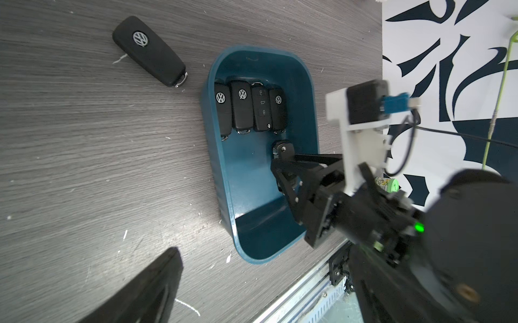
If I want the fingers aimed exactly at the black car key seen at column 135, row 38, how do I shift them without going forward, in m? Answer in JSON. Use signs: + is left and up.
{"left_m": 0.126, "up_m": 0.105}
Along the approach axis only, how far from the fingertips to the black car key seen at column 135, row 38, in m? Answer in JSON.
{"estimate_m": 0.147}
